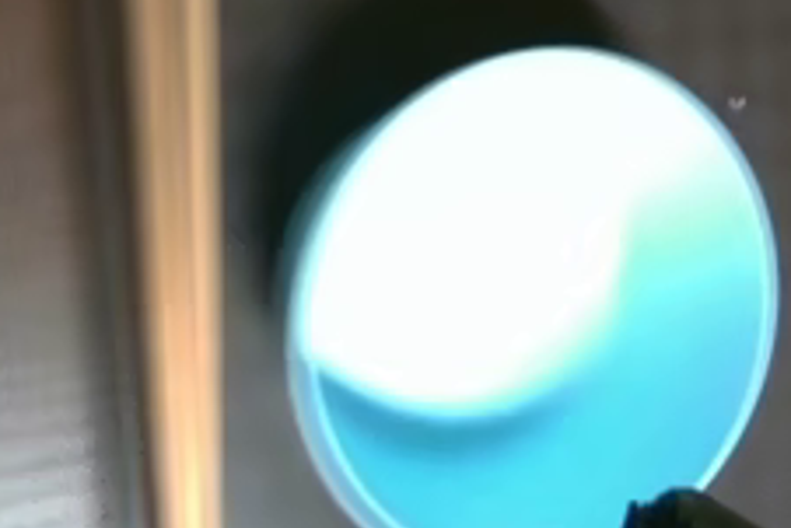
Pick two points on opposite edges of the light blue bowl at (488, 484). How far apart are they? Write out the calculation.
Real span: about 12.1 cm
Opposite edges: (325, 481), (734, 146)
Span in pixels = sqrt((734 - 325)^2 + (481 - 146)^2) = 529 px
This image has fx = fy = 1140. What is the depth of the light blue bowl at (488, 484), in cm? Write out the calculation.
Distance = focal length * real span / span in pixels = 1140 * 12.1 / 529 = 26.1 cm
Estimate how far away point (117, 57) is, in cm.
26.6
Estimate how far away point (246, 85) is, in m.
0.278
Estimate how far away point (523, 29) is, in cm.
29.9
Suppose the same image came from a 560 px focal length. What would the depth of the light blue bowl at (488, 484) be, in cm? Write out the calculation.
Distance = focal length * real span / span in pixels = 560 * 12.1 / 529 = 12.8 cm
